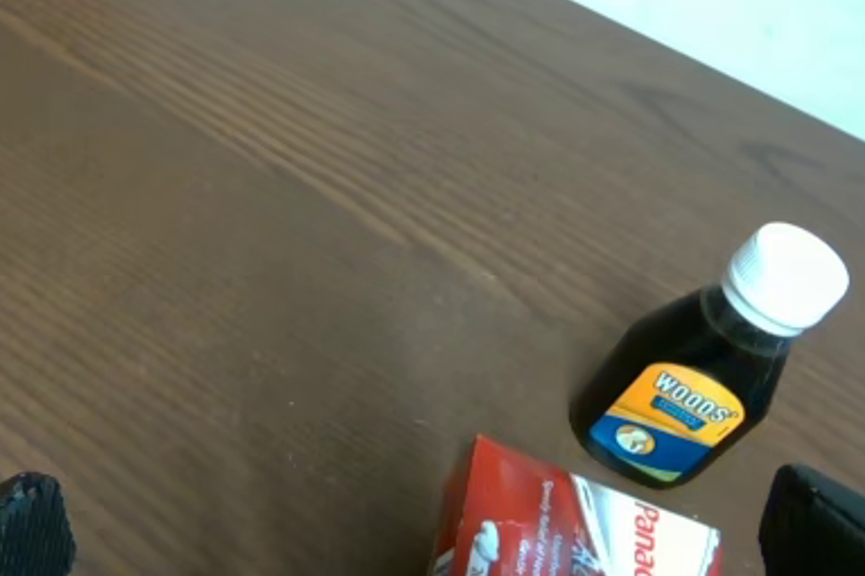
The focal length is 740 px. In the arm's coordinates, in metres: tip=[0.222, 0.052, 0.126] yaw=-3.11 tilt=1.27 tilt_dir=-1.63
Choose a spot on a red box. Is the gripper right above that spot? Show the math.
Red box: pixel (570, 572)
Where the gripper would land: below the picture
Offset right in the picture ≈ 0.084 m
Offset up in the picture ≈ 0.042 m
Picture right, in the arm's axes = (cos(yaw), sin(yaw)) = (cos(-3.11), sin(-3.11)) = (-1.000, -0.032)
Picture up, in the arm's axes = (-sin(yaw), cos(yaw)) = (0.032, -1.000)
Move = offset right × picture right + offset up × picture up = 0.084 × (-1.000, -0.032) + 0.042 × (0.032, -1.000) = (-0.083, -0.045) m
Target = tip + move = (0.222, 0.052) + (-0.083, -0.045) = (0.139, 0.007) m
Distance to move = √((-0.083)² + (-0.045)²) = 0.094 m
Lined up (within 0.02 m)? 0.094 ≥ 0.02, so no
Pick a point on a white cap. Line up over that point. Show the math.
White cap: pixel (787, 278)
Where the gripper would land: below the picture
Offset right in the picture ≈ 0.127 m
Offset up in the picture ≈ 0.103 m
Picture right, in the arm's axes = (cos(yaw), sin(yaw)) = (cos(-3.11), sin(-3.11)) = (-1.000, -0.032)
Picture up, in the arm's axes = (-sin(yaw), cos(yaw)) = (0.032, -1.000)
Move = offset right × picture right + offset up × picture up = 0.127 × (-1.000, -0.032) + 0.103 × (0.032, -1.000) = (-0.124, -0.107) m
Target = tip + move = (0.222, 0.052) + (-0.124, -0.107) = (0.098, -0.055) m
Distance to move = √((-0.124)² + (-0.107)²) = 0.164 m
Lined up before the move (within 0.02 m)? 0.164 ≥ 0.02, so no
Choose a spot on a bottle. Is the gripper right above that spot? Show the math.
Bottle: pixel (676, 396)
Where the gripper would land: below the picture
Offset right in the picture ≈ 0.124 m
Offset up in the picture ≈ 0.098 m
Picture right, in the arm's axes = (cos(yaw), sin(yaw)) = (cos(-3.11), sin(-3.11)) = (-1.000, -0.032)
Picture up, in the arm's axes = (-sin(yaw), cos(yaw)) = (0.032, -1.000)
Move = offset right × picture right + offset up × picture up = 0.124 × (-1.000, -0.032) + 0.098 × (0.032, -1.000) = (-0.121, -0.102) m
Target = tip + move = (0.222, 0.052) + (-0.121, -0.102) = (0.101, -0.050) m
Distance to move = √((-0.121)² + (-0.102)²) = 0.158 m
Lined up (within 0.02 m)? 0.158 ≥ 0.02, so no
